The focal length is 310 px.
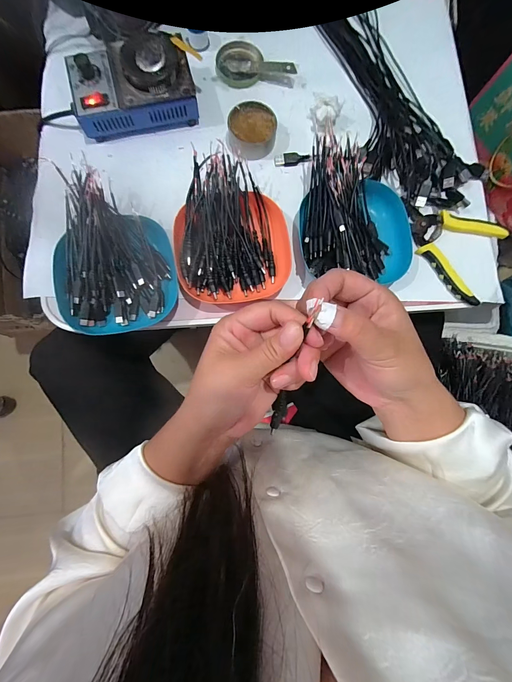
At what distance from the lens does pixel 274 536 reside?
21.2cm

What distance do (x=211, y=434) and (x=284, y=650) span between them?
0.419ft

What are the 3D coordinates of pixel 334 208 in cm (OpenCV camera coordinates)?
(9.4, -16.0, 36.9)

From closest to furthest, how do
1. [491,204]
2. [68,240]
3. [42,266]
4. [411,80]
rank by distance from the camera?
[68,240] < [42,266] < [411,80] < [491,204]

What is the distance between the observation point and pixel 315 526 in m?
0.222

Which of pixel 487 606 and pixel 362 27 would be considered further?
pixel 362 27

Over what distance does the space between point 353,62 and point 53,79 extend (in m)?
0.423

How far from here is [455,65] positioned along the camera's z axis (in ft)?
1.482

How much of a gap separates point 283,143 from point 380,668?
0.513 metres

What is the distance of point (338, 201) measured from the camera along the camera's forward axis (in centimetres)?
37.0

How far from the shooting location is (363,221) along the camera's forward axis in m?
0.387

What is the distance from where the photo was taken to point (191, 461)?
24.9 cm

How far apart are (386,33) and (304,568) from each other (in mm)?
668

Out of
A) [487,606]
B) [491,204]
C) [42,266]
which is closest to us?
[487,606]

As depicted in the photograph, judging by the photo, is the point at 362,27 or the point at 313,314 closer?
the point at 313,314

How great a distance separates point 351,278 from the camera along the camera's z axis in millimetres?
224

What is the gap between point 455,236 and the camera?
0.408 metres

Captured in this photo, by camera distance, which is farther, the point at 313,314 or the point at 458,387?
the point at 458,387

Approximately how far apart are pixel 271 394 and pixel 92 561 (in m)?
0.202

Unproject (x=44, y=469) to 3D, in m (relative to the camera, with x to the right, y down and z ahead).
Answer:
(-0.594, 0.361, 0.861)

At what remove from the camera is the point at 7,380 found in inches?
34.58

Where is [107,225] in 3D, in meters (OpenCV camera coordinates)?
(-0.174, -0.136, 0.358)

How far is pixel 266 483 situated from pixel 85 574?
162 mm
